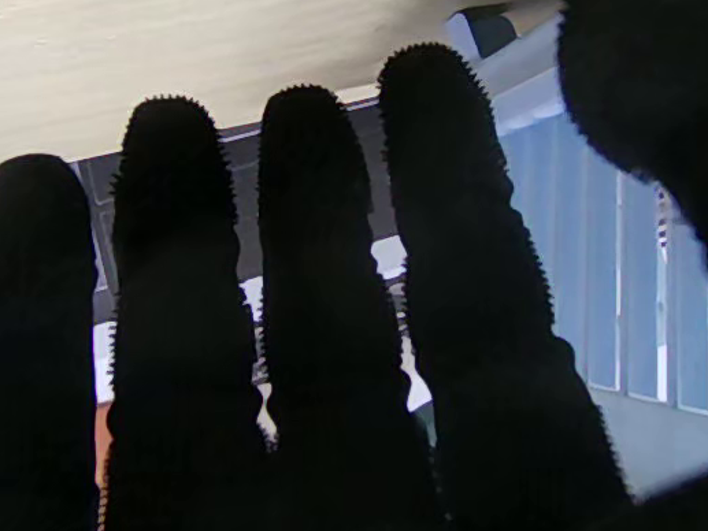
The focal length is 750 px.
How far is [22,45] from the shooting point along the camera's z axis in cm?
23.7

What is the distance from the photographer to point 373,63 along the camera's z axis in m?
0.411

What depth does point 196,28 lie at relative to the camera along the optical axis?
0.267 m

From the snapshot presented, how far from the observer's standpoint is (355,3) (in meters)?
0.294

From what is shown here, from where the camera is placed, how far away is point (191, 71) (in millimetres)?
320

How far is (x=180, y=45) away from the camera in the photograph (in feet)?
0.928
